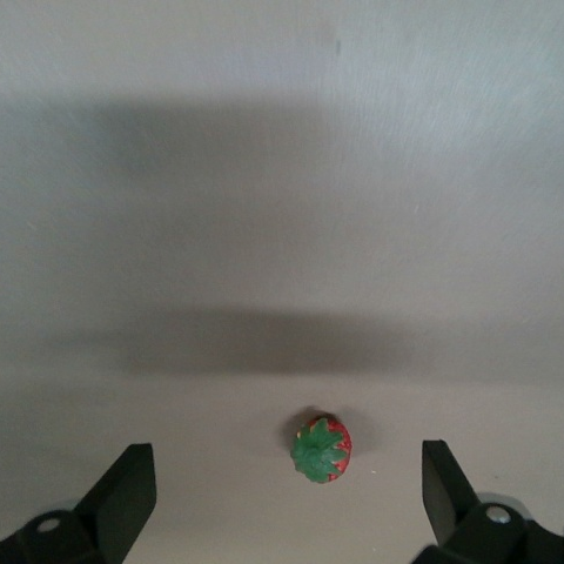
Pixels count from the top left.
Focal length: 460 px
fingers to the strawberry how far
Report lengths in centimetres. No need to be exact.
6 cm.
